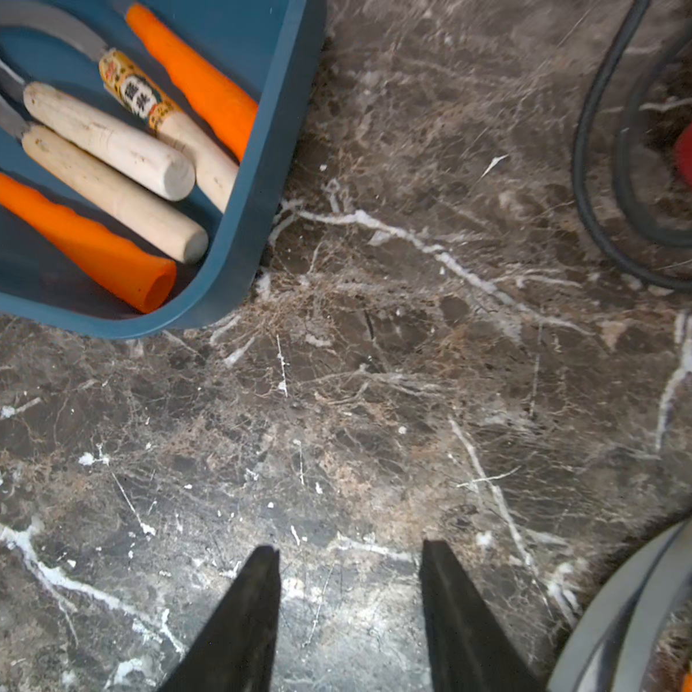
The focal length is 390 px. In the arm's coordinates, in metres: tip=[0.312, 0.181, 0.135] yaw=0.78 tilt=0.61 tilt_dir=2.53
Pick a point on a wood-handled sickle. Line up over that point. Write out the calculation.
Wood-handled sickle: at (150, 217)
Where the gripper would land: (381, 473)
Gap right in the picture ≈ -0.127 m
Gap up in the picture ≈ 0.131 m
Picture right, in the arm's axes = (cos(yaw), sin(yaw)) = (cos(0.78), sin(0.78)) = (0.711, 0.703)
Picture up, in the arm's axes = (-sin(yaw), cos(yaw)) = (-0.703, 0.711)
Move = gap right × picture right + gap up × picture up = -0.127 × (0.711, 0.703) + 0.131 × (-0.703, 0.711) = (-0.182, 0.004) m
Goal = tip + move = (0.312, 0.181) + (-0.182, 0.004) = (0.130, 0.185) m
Distance to move = √((-0.182)² + 0.004²) = 0.182 m
Lined up to begin with (within 0.02 m)? 0.182 ≥ 0.02, so no
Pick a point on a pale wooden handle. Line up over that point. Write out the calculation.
Pale wooden handle: at (127, 147)
Where the gripper would land: (381, 473)
Gap right in the picture ≈ -0.132 m
Gap up in the picture ≈ 0.161 m
Picture right, in the arm's axes = (cos(yaw), sin(yaw)) = (cos(0.78), sin(0.78)) = (0.711, 0.703)
Picture up, in the arm's axes = (-sin(yaw), cos(yaw)) = (-0.703, 0.711)
Move = gap right × picture right + gap up × picture up = -0.132 × (0.711, 0.703) + 0.161 × (-0.703, 0.711) = (-0.207, 0.022) m
Goal = tip + move = (0.312, 0.181) + (-0.207, 0.022) = (0.105, 0.203) m
Distance to move = √((-0.207)² + 0.022²) = 0.208 m
Lined up to begin with (within 0.02 m)? 0.208 ≥ 0.02, so no
